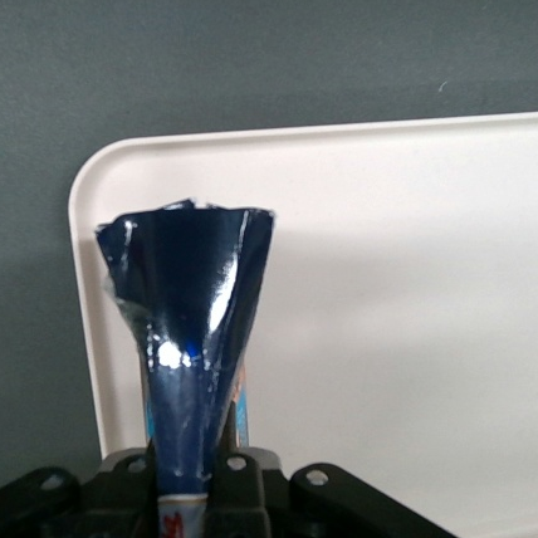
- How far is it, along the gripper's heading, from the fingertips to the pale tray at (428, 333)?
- 10.0 centimetres.
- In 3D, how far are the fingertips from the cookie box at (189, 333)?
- 5.9 centimetres.
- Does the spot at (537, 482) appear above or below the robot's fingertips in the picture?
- Below.
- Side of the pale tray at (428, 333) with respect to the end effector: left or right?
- Right.
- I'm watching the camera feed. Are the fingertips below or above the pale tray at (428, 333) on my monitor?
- Below.
